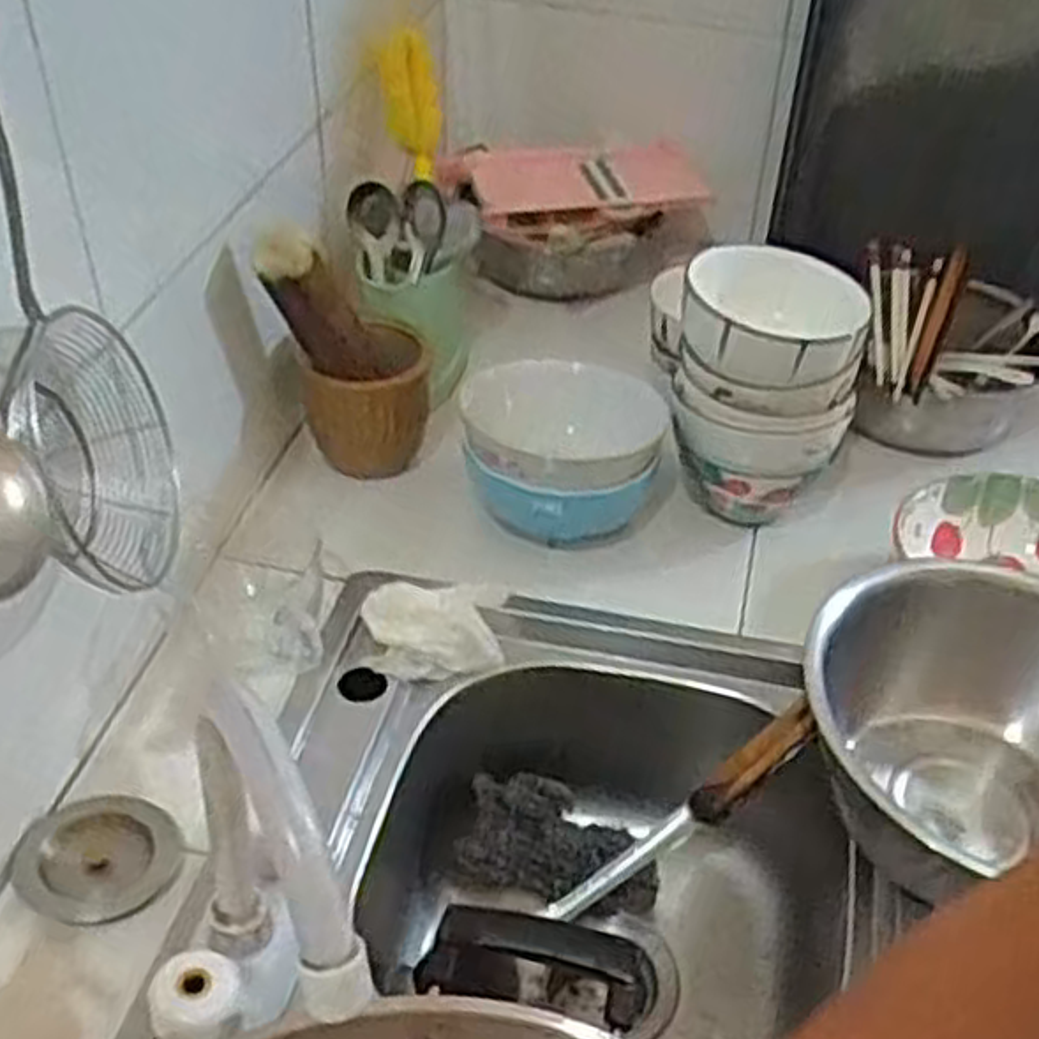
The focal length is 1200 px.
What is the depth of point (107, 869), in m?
0.65
